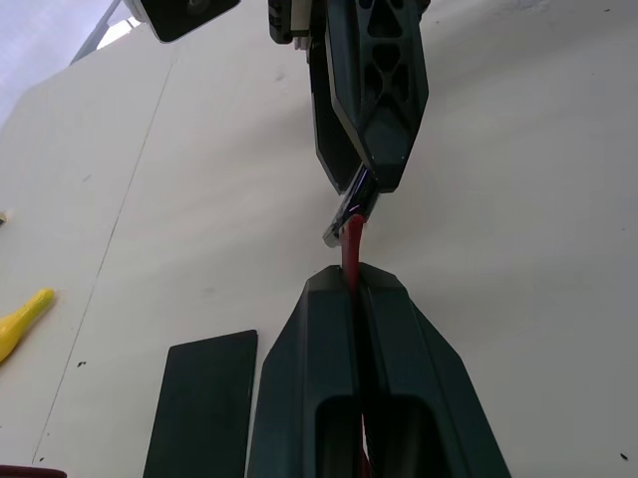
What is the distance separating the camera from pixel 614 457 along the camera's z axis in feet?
0.359

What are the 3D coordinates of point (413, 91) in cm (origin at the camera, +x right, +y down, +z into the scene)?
(2.4, -3.8, 10.1)

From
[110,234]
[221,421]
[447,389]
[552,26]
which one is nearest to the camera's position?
[447,389]

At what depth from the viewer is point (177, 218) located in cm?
27.1

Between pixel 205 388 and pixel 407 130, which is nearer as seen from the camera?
pixel 407 130

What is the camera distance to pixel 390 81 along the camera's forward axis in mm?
100

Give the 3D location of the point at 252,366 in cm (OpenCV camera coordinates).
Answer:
(-3.0, 5.7, 17.7)

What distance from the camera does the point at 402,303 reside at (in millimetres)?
73

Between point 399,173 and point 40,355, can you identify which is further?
point 40,355

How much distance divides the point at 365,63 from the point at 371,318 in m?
0.066

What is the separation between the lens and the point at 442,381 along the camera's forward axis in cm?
6.2

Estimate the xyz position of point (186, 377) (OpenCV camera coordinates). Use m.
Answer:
(-0.064, 0.067, 0.190)

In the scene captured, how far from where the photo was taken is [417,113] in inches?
3.99

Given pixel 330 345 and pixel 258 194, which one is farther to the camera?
pixel 258 194

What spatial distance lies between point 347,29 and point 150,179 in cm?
25.7

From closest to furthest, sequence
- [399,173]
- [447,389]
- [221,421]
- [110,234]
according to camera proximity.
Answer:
[447,389], [399,173], [221,421], [110,234]

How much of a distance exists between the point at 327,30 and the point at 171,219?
200 millimetres

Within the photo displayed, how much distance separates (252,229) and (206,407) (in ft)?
0.326

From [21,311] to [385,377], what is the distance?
30.2 centimetres

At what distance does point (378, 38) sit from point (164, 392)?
180 millimetres

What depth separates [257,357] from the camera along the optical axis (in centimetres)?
18.2

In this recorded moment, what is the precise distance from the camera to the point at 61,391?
0.231 metres

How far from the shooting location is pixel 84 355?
239 mm
